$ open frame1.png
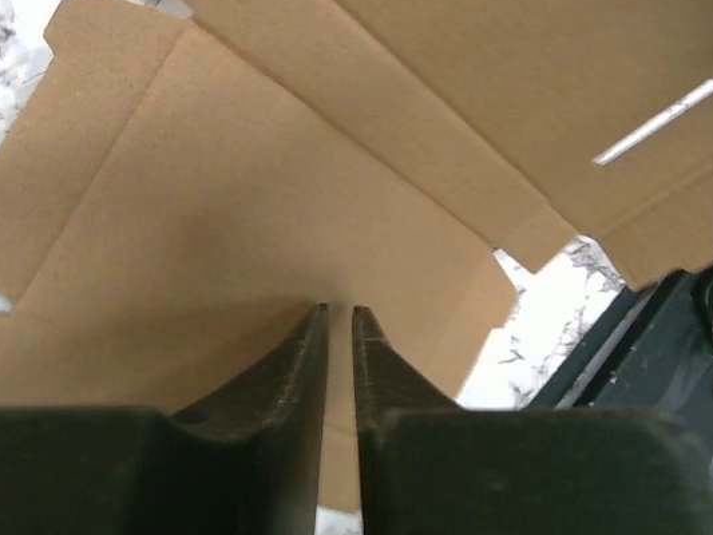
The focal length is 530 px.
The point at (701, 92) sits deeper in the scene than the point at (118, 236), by 21 mm.
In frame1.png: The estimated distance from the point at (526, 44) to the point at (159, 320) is 125 mm.
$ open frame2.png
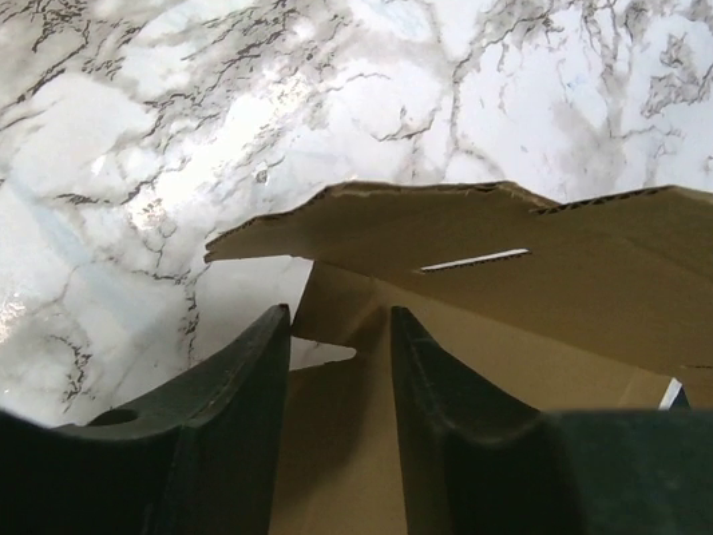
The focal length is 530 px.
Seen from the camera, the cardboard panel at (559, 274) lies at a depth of 110 mm.
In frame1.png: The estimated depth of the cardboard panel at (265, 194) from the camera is 149 mm.
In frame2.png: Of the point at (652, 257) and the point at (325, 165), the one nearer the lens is the point at (652, 257).
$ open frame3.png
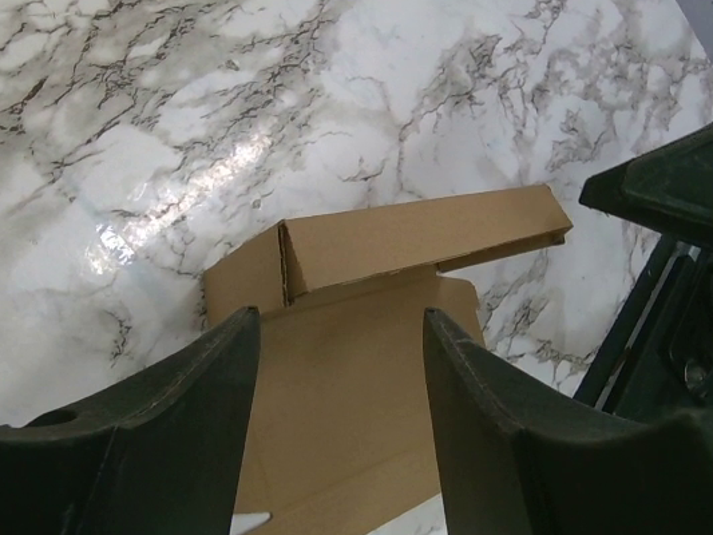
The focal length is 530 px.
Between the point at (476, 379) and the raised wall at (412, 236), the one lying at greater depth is the raised wall at (412, 236).
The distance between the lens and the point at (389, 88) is 301 mm.
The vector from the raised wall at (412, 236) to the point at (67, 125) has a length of 146 mm.
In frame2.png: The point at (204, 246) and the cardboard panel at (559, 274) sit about 110 mm from each other.
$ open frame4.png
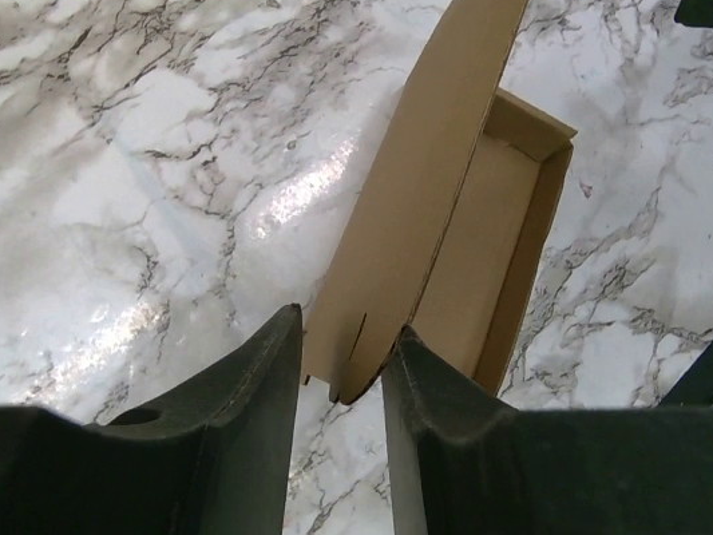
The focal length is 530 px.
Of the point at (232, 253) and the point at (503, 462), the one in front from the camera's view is the point at (503, 462).
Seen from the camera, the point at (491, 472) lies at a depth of 38 mm.
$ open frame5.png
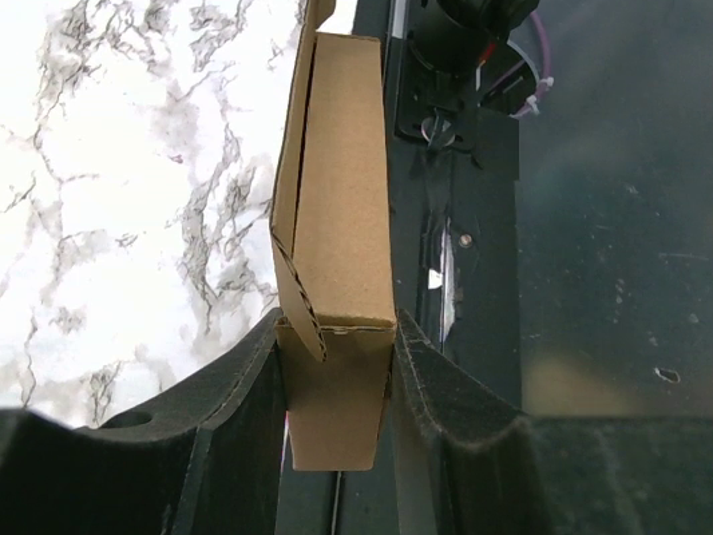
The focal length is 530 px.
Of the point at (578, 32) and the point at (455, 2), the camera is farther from the point at (578, 32).
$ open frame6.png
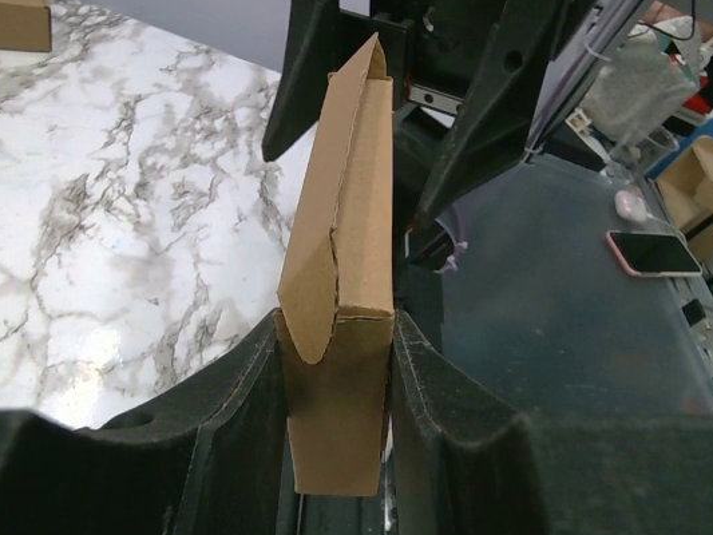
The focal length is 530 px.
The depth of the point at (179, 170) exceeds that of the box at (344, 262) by 414 mm.
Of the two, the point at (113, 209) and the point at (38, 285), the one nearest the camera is the point at (38, 285).
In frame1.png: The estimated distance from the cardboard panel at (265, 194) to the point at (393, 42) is 55 mm.
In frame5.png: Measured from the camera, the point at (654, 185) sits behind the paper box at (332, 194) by 361 mm.
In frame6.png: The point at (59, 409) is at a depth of 356 mm.
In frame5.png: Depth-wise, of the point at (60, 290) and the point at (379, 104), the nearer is the point at (379, 104).
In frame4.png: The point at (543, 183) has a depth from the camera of 256 mm.
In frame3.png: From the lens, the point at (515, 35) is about 374 mm away.
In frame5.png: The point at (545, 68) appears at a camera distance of 508 mm.
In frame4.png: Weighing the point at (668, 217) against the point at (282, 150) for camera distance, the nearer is the point at (282, 150).
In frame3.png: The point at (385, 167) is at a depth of 288 mm.
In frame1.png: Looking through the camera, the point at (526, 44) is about 142 mm away.
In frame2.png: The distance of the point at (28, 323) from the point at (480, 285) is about 125 mm.
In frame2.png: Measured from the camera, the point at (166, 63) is 170 mm away.
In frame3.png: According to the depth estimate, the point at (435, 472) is 266 mm from the camera.
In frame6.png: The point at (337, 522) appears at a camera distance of 381 mm.
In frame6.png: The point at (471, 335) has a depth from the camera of 541 mm.
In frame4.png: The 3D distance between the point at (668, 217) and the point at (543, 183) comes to 85 mm.
